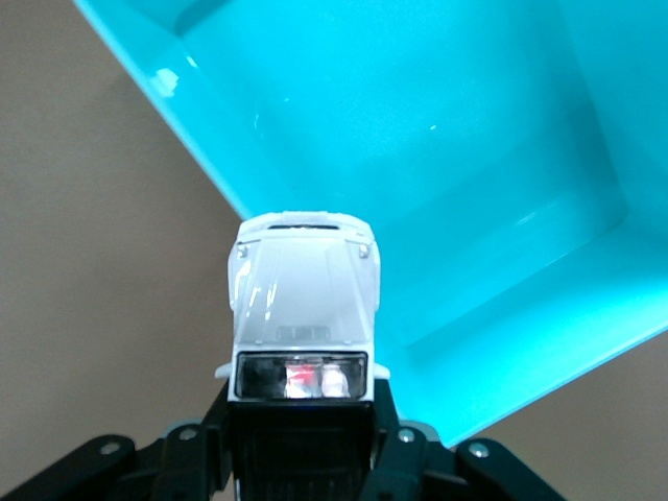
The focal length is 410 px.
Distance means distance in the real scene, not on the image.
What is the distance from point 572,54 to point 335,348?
0.28 m

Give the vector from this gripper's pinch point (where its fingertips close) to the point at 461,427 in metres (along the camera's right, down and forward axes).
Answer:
(0.094, 0.056, 0.101)

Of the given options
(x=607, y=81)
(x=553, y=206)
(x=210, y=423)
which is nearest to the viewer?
(x=210, y=423)

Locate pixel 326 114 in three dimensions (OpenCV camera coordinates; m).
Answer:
(-0.007, -0.094, 0.276)

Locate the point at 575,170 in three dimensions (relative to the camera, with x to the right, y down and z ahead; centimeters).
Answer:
(18.4, -6.3, 30.9)

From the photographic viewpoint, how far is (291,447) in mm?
123

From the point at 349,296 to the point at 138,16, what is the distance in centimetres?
18.2

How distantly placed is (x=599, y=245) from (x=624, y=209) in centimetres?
3.5

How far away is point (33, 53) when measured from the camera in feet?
0.81

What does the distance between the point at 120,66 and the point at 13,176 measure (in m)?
0.11

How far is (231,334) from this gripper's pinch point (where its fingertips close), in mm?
183

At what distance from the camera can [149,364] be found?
33.3cm

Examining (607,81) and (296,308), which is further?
(607,81)

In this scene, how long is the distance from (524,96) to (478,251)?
0.12m

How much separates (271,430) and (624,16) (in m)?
0.29

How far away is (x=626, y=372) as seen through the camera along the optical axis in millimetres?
390

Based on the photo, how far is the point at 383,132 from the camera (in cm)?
28.4

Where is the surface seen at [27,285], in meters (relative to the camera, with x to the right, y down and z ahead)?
(-0.230, 0.025, 0.298)

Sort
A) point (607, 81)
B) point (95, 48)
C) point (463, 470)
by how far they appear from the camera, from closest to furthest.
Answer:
point (463, 470), point (95, 48), point (607, 81)

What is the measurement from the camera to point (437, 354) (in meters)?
0.33

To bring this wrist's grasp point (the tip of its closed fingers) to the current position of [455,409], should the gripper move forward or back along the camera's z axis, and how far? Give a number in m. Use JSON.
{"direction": "forward", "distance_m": 0.116}

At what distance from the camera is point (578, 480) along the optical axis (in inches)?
17.33

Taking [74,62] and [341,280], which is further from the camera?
[74,62]

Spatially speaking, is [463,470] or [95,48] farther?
[95,48]

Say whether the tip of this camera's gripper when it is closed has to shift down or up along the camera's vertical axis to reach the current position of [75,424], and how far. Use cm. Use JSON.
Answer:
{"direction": "down", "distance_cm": 9.0}

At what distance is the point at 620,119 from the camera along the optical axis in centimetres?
27.7

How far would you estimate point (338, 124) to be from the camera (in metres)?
0.28
